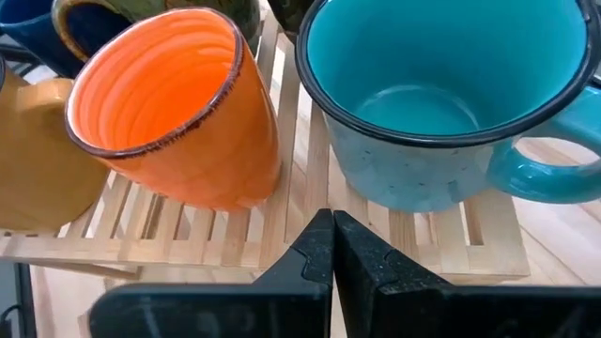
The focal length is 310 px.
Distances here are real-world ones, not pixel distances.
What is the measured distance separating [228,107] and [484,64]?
14.0cm

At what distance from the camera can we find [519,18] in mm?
135

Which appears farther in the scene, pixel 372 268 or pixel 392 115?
pixel 392 115

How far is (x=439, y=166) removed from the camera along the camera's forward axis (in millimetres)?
123

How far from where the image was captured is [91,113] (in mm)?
147

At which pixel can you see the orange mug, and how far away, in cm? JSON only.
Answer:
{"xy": [179, 104], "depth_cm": 19.2}

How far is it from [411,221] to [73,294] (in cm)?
48.0

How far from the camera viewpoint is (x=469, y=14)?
0.507ft

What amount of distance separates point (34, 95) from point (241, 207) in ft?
0.493

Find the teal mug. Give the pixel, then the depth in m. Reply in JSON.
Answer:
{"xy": [441, 94], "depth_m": 0.202}

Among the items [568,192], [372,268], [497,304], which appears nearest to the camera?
[497,304]

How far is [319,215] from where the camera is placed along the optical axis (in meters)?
0.099

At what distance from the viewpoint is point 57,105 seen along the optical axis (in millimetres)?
197

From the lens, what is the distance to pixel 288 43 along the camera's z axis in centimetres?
29.8

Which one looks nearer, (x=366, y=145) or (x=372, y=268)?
(x=372, y=268)

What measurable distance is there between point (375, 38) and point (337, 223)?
0.442 ft

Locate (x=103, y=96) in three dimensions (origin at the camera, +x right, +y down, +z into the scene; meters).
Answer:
(-0.103, -0.039, 0.157)

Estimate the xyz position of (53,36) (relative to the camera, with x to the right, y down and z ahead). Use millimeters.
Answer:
(-197, -106, 238)

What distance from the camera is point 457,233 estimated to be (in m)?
0.179
